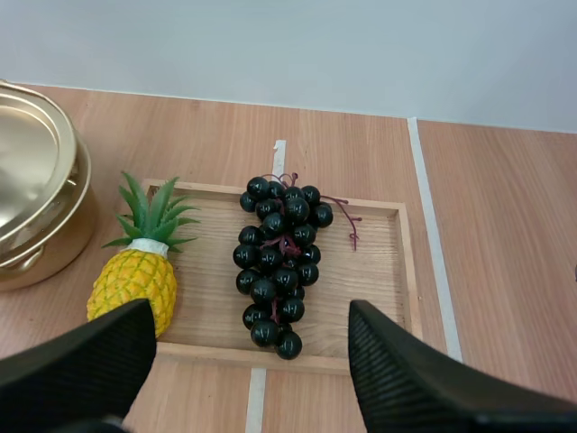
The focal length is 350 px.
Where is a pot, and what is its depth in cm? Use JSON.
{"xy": [49, 211], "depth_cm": 26.4}
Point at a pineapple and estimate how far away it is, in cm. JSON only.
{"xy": [139, 272], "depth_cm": 25.1}
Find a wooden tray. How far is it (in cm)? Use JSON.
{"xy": [207, 331], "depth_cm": 28.7}
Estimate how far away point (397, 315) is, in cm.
30.5
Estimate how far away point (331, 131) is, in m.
0.428
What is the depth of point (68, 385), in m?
0.073
